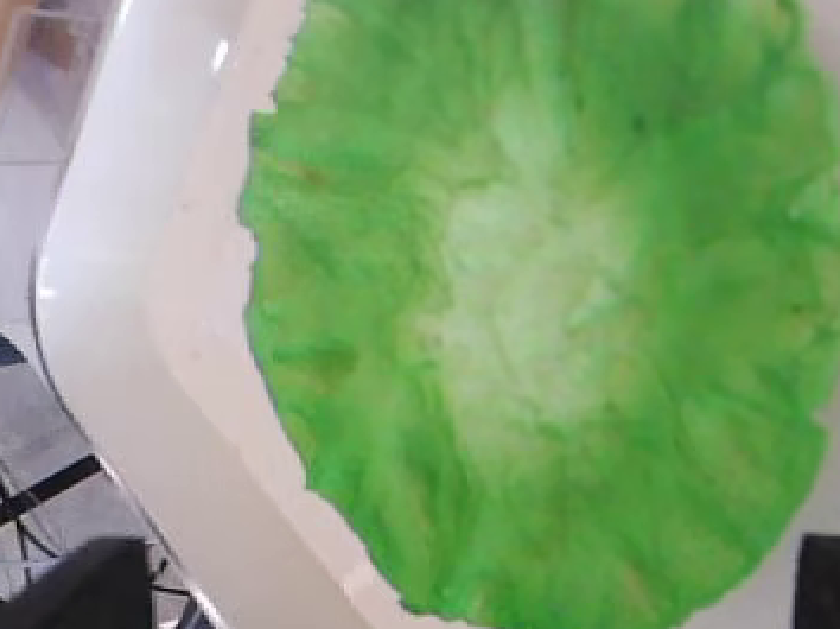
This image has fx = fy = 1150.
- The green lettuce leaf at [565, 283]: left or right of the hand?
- right
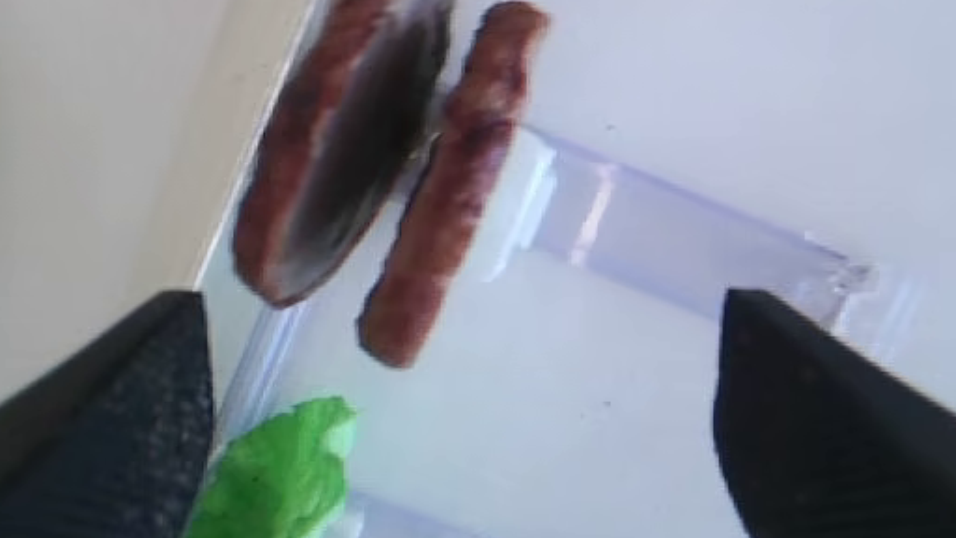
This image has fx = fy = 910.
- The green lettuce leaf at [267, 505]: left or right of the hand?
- left
